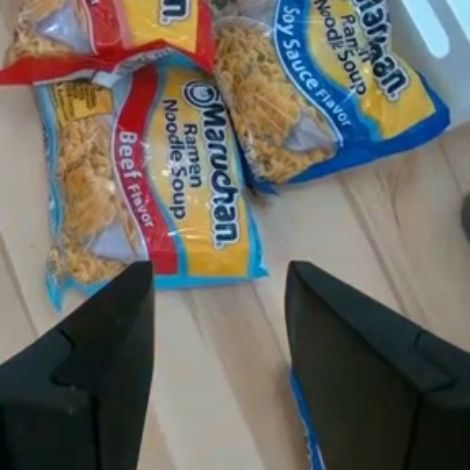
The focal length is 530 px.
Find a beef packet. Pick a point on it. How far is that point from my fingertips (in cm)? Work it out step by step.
Where the fingertips would meet: pixel (223, 285), depth ≈ 10.9 cm
Beef packet: pixel (151, 184), depth ≈ 27.8 cm
Ahead = object depth − fingertip depth = 27.8 − 10.9 = 16.9 cm
Right of the fingertips ≈ -2.1 cm
Down from the fingertips ≈ -2.4 cm
Straight-line distance = √(ahead² + right² + down²) = √(16.9² + (-2.1)² + (-2.4)²) = 17.2 cm
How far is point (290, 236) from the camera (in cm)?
31.8
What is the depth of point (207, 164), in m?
0.288
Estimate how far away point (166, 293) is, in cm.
30.2
